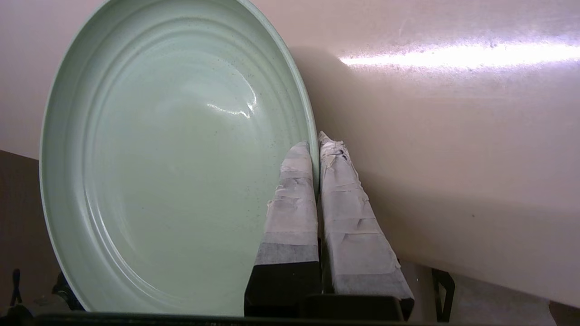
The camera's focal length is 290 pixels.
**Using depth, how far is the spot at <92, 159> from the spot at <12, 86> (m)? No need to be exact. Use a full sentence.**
A straight line from the spot at <92, 159> to the spot at <12, 86> would be 0.36 m long.

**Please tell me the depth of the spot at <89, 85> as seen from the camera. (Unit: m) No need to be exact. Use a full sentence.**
The scene depth at the spot at <89, 85> is 0.19 m.

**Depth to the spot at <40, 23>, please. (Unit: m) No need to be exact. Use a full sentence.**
The spot at <40, 23> lies at roughly 0.35 m from the camera.

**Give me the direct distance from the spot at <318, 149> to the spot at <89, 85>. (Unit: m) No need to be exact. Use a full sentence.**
The segment joining the spot at <318, 149> and the spot at <89, 85> has a length of 0.16 m.

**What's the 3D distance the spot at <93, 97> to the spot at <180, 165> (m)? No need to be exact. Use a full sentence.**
Measured in 3D, the distance from the spot at <93, 97> to the spot at <180, 165> is 0.08 m.

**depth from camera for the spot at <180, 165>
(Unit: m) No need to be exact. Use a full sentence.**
From the lens, the spot at <180, 165> is about 0.18 m away.

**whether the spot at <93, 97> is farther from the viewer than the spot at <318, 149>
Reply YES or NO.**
YES

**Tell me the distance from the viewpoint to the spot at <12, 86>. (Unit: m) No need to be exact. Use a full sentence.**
The distance between the lens and the spot at <12, 86> is 0.41 m.

